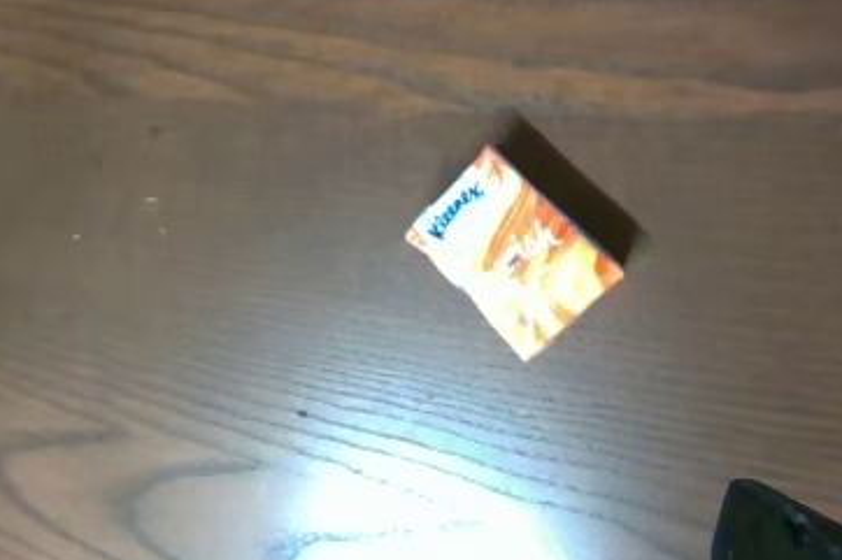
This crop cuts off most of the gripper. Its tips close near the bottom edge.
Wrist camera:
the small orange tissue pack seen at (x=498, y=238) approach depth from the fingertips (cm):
20.4
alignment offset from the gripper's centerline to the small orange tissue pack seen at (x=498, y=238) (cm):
right by 6.9; down by 3.7
